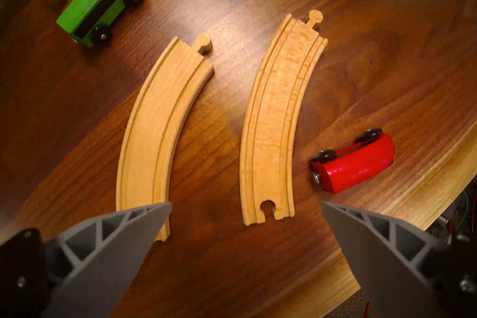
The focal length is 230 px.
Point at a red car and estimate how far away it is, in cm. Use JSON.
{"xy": [353, 166], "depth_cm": 15.0}
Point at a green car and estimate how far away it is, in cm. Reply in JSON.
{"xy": [100, 1], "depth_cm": 15.3}
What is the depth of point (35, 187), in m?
0.181
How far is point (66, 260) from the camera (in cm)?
6.0
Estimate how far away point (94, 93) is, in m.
0.183
